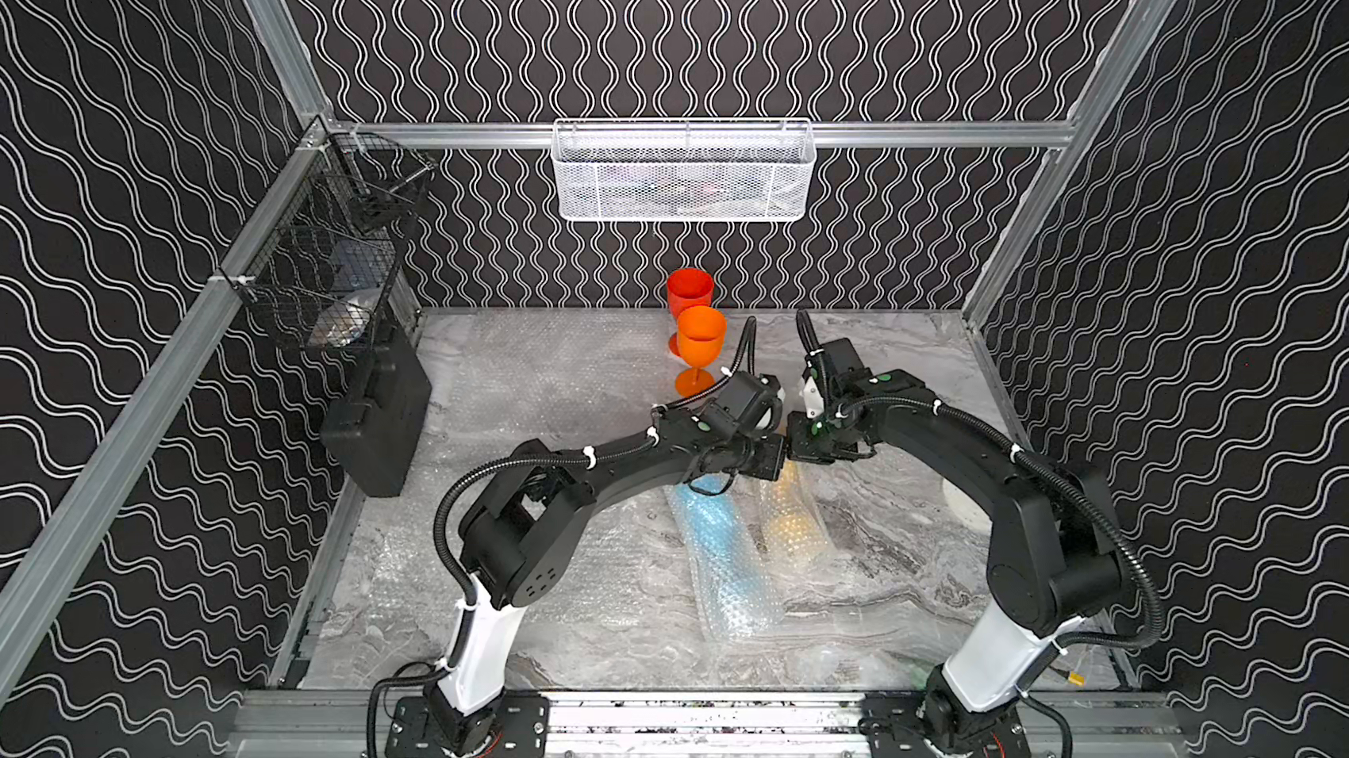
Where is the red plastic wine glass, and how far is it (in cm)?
(688, 287), 107.4 cm
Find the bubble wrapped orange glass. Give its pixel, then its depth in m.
(632, 585), 0.878 m
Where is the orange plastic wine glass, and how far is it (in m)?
(701, 329), 1.027 m
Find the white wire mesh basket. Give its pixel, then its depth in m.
(635, 170), 0.610 m
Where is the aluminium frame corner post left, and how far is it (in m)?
(289, 47), 0.830 m
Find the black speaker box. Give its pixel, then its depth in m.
(374, 432), 0.830 m
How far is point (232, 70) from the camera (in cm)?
75.9
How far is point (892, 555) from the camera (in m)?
0.911
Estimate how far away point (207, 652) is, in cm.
71.5
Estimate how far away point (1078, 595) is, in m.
0.484
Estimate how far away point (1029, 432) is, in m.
1.097
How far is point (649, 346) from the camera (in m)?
1.160
